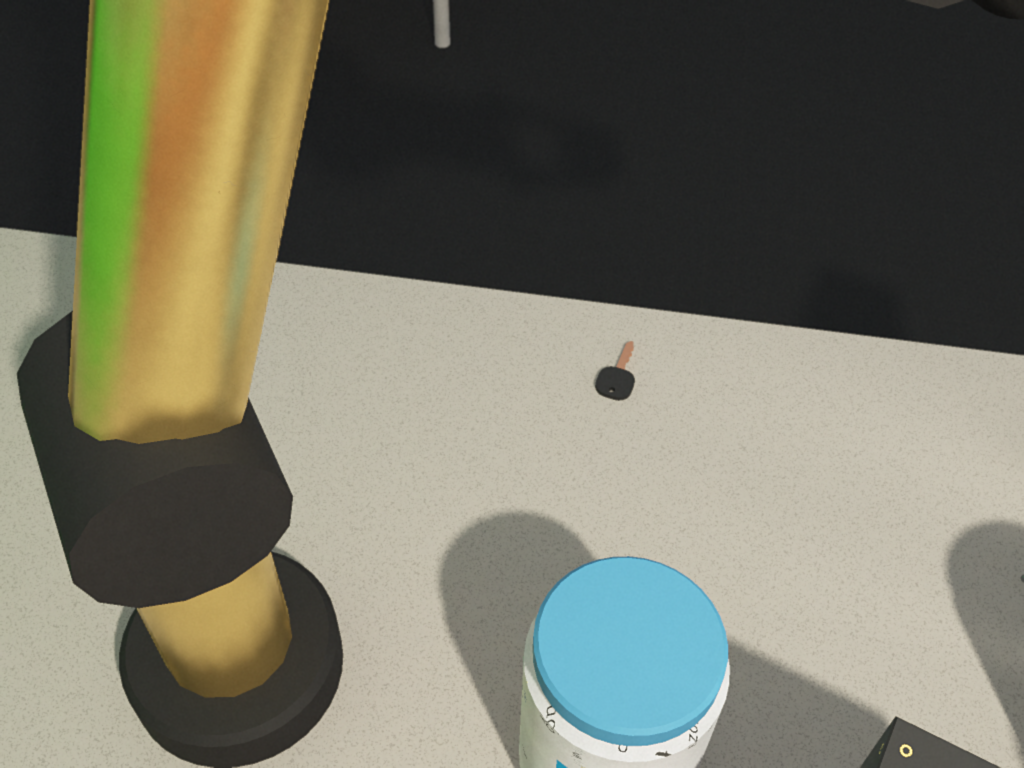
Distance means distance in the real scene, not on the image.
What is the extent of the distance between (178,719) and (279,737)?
0.157 ft

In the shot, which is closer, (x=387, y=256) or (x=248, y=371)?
(x=248, y=371)

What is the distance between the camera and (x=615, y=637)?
0.461m

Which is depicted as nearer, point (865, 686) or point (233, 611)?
point (233, 611)

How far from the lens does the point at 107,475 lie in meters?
0.386

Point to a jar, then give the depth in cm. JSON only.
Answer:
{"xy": [622, 670], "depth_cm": 45.2}

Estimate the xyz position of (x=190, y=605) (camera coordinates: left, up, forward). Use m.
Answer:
(0.133, -0.092, 0.471)

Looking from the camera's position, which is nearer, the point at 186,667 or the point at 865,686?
the point at 186,667

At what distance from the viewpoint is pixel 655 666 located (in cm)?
45.3

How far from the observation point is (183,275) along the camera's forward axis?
34.3 centimetres

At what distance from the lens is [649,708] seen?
1.450 feet

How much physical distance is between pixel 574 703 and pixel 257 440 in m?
0.159

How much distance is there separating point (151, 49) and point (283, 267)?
0.480 meters

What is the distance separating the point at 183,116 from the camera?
305 millimetres

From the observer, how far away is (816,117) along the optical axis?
79.62 inches

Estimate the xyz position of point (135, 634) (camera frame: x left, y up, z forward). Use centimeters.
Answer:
(18.6, -12.3, 56.2)

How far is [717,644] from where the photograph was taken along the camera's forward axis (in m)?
0.459

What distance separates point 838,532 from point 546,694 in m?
0.259
